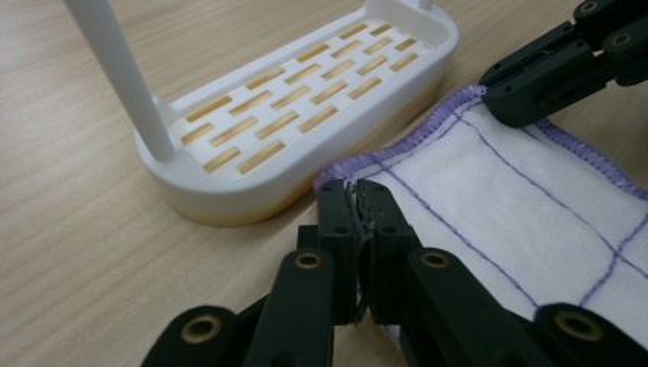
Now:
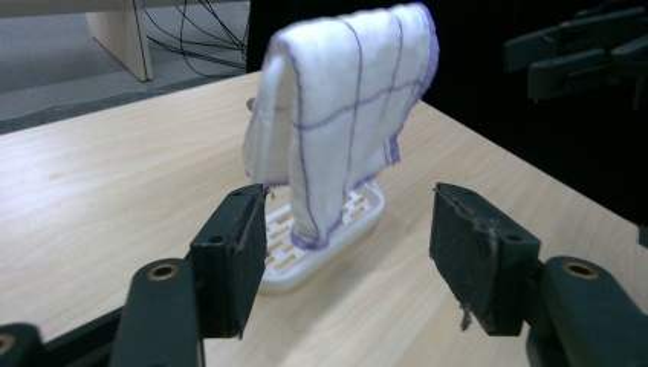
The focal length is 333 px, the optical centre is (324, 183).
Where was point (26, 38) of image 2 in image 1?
out of view
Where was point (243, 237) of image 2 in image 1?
on the gripper
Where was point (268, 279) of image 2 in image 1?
[211, 190]
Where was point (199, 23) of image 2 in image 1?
out of view
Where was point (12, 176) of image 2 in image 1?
out of view
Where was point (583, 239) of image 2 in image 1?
out of view
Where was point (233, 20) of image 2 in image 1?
out of view
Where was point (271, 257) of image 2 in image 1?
[231, 150]
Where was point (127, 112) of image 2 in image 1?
out of view
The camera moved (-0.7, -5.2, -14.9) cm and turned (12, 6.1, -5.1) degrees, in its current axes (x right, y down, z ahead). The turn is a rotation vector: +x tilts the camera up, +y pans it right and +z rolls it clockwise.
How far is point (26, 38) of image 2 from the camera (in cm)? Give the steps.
Same point in image 1: out of view, so can't triangulate
Depth by eye ≈ 160.5 cm
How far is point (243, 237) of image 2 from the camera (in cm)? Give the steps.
Same point in image 1: it moves with the camera, so can't triangulate
Depth by eye ≈ 7.5 cm
